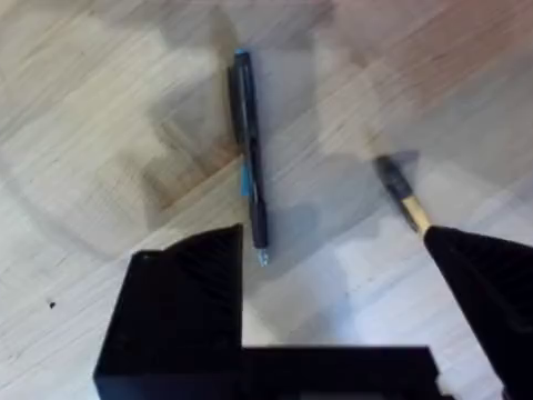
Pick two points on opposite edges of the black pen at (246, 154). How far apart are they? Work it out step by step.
Actual span ~ 13.1 cm
Endpoints: (237, 50), (256, 250)
Span in pixels = sqrt((256 - 237)**2 + (250 - 50)**2) = 201 px
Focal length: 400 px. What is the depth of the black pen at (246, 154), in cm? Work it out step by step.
Distance from the camera = focal length * actual span / span in pixels = 400 * 13.1 / 201 = 26.1 cm
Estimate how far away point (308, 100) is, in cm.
26.2
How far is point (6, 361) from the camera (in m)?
0.294
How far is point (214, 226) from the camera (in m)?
0.281
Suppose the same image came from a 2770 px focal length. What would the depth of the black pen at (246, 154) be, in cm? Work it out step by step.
Distance from the camera = focal length * actual span / span in pixels = 2770 * 13.1 / 201 = 180.5 cm
